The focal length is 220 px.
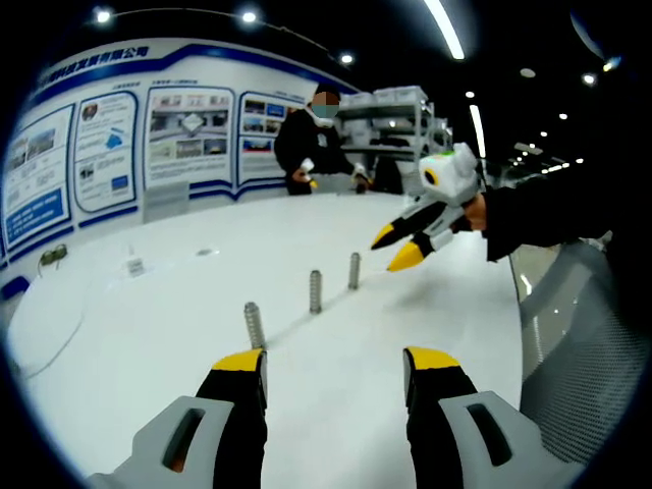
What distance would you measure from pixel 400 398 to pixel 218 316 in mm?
234

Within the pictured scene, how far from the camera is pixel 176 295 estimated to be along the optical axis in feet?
0.891

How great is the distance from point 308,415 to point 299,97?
119.14 inches

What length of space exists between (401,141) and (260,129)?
5.242 feet

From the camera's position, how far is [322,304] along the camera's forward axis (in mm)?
290

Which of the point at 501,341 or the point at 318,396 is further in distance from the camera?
the point at 501,341

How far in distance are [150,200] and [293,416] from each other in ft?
5.965

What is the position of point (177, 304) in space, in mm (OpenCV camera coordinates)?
(-225, 80, 253)

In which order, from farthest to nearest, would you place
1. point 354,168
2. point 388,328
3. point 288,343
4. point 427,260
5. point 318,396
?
point 354,168 > point 427,260 > point 388,328 > point 288,343 > point 318,396

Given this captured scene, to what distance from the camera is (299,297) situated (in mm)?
302

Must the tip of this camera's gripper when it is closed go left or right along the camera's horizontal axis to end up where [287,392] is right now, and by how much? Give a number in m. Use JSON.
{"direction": "left", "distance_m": 0.041}

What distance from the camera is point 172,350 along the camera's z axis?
175mm

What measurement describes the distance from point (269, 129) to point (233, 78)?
2.559 ft

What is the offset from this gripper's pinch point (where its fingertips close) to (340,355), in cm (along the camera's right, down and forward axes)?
(0.7, 5.0, 9.0)

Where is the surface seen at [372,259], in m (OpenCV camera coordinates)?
(0.086, 0.019, 0.440)

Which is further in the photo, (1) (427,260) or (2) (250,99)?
(2) (250,99)

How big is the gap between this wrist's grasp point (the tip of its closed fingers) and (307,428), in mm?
84

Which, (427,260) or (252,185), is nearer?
(427,260)

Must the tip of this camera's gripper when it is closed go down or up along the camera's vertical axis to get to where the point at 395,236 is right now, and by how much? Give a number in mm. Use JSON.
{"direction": "up", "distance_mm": 78}

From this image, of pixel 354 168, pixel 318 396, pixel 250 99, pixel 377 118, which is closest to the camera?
pixel 318 396

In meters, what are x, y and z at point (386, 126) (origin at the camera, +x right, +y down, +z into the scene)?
(1.074, -2.365, 3.585)

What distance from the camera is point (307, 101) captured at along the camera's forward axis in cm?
238.9

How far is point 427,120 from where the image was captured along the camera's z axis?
2419 mm

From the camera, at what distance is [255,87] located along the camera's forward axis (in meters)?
1.806

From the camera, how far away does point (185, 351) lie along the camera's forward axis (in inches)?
7.06

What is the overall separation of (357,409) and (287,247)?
39.2 centimetres

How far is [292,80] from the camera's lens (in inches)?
83.34
